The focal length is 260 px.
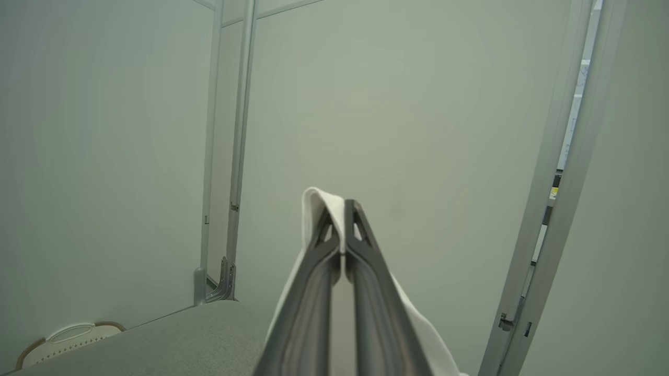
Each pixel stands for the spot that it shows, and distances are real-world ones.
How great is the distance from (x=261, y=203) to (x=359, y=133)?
1.443 feet

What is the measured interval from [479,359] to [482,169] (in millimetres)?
396

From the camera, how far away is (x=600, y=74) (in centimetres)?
39.3

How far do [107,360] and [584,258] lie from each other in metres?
0.808

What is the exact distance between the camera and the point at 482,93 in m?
0.495

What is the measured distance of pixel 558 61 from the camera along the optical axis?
42.4cm

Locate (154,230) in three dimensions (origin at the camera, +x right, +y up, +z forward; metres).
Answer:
(-0.516, -0.128, 0.721)

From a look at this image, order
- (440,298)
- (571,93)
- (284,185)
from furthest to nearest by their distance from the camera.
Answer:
(284,185), (440,298), (571,93)

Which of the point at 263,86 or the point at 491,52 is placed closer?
the point at 491,52

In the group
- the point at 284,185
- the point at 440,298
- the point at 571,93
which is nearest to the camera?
the point at 571,93

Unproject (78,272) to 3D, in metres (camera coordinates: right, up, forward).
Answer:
(-0.620, -0.211, 0.587)

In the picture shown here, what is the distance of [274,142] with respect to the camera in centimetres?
83.4

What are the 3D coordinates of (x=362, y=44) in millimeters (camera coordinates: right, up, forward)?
(70, 354, 637)

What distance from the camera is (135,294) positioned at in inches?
27.78

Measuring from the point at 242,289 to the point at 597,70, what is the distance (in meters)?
1.122

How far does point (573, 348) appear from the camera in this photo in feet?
1.410

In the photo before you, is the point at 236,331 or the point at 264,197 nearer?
the point at 236,331

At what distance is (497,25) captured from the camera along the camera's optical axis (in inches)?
18.63

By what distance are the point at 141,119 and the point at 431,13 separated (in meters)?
0.734

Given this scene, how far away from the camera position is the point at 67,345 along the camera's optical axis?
0.564 m

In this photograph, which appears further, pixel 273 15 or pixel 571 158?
pixel 273 15

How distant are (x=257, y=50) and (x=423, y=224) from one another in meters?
0.778

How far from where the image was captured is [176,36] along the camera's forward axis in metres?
0.660
